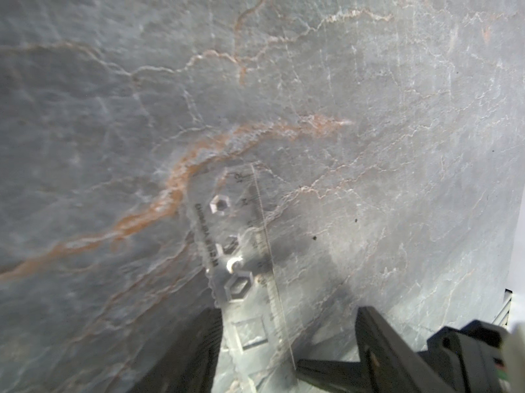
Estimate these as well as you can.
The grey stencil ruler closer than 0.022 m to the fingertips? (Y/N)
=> N.
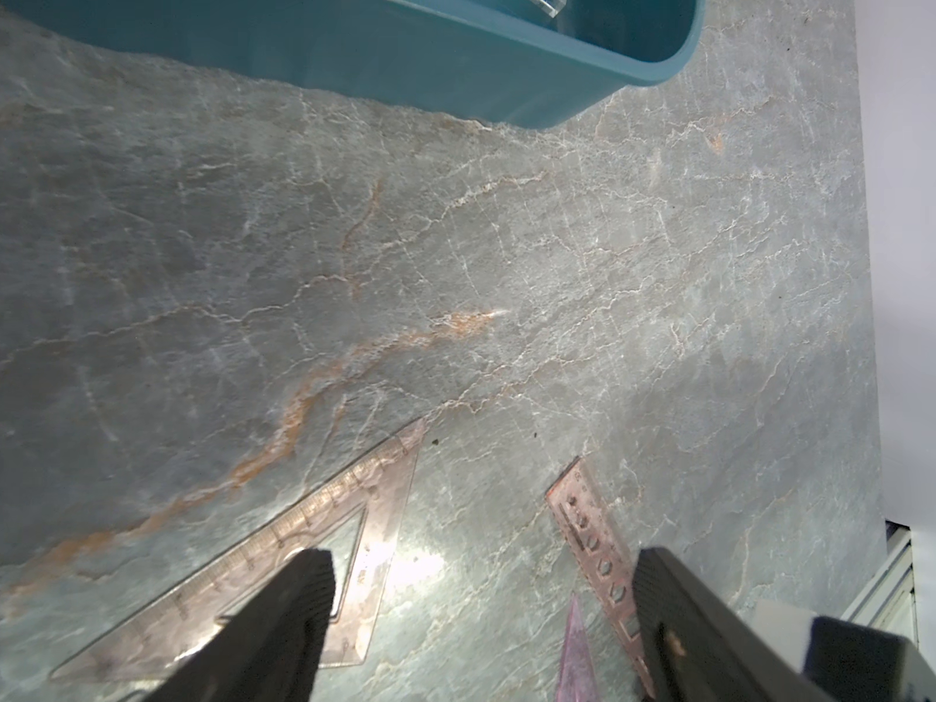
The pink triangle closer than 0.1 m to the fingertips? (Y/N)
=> N.
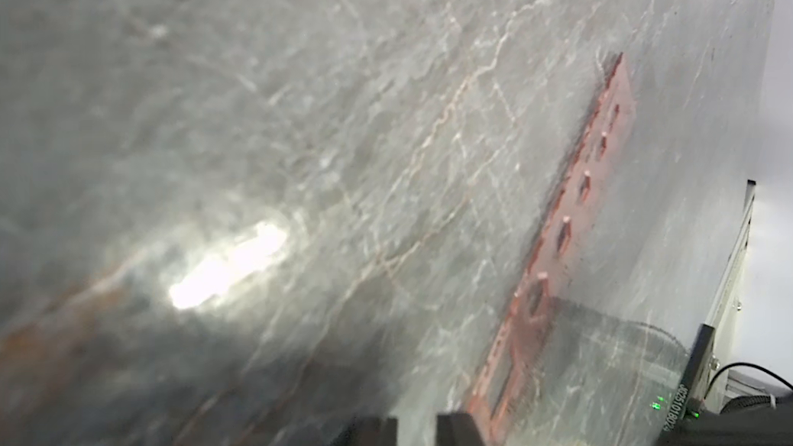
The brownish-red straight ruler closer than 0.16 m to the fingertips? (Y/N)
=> Y.
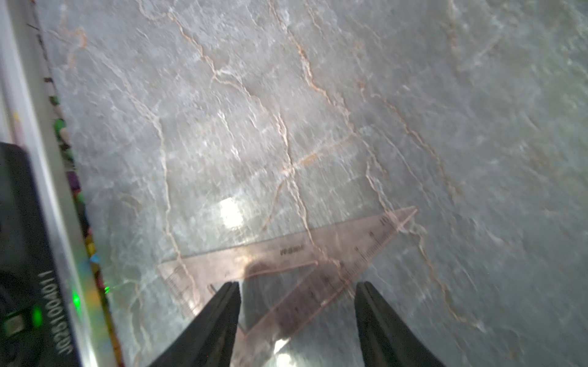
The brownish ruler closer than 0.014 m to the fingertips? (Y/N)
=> N.
